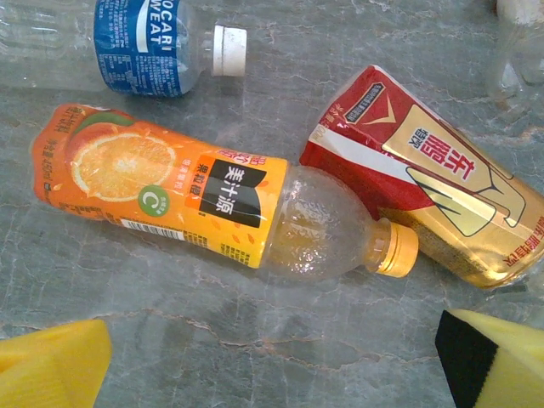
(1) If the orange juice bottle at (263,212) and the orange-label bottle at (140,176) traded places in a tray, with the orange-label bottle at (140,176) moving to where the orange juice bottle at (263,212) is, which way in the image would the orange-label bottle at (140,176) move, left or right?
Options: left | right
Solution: right
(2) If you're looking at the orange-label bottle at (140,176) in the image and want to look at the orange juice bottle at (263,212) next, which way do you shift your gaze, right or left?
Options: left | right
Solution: right
